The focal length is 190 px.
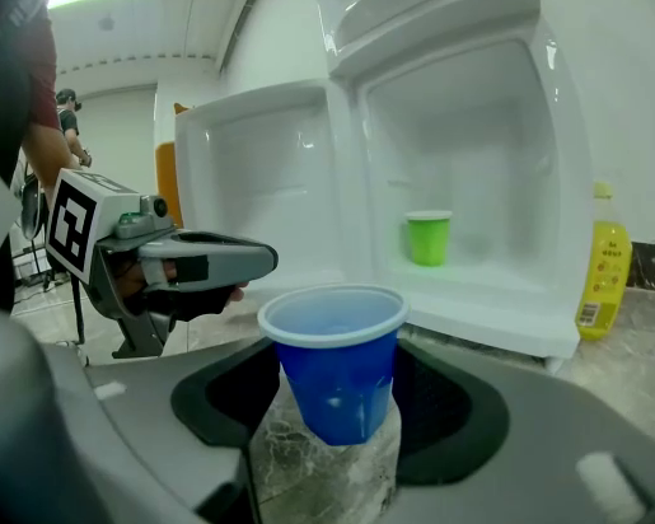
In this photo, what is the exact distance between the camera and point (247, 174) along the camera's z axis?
0.986 ft

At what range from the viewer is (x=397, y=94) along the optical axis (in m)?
0.235

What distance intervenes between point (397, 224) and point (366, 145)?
0.138 meters

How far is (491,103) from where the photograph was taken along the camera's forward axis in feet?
0.641

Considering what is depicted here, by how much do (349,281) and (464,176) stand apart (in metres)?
0.296

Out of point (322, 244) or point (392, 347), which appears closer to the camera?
point (392, 347)

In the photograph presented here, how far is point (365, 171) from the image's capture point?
0.877 ft

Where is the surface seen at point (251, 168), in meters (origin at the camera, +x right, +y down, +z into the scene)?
(-0.133, -0.159, 0.298)

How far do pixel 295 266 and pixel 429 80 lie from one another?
0.372 metres

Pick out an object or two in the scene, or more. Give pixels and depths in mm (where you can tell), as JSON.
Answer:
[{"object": "green cup", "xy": [429, 238], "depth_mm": 259}, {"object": "blue cup", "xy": [335, 360]}, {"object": "yellow bottle", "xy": [604, 261]}]

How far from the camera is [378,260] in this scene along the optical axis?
0.302 metres

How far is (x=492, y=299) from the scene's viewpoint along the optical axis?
188 mm

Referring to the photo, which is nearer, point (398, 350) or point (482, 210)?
point (398, 350)

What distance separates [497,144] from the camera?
22.2 centimetres

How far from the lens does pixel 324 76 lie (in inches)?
8.76

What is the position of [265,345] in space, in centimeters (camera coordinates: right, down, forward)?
(-2.7, 3.6, 7.8)

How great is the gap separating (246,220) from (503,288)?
15.44 inches
